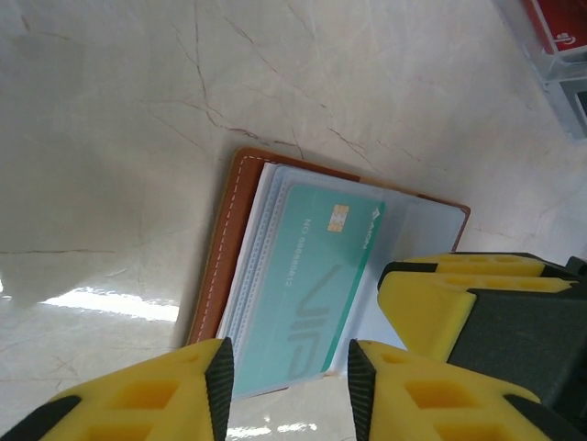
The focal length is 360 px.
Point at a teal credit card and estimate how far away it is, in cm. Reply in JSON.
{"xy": [326, 229], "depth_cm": 13.9}
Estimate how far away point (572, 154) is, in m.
0.285
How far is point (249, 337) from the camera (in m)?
0.137
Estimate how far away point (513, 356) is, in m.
0.115
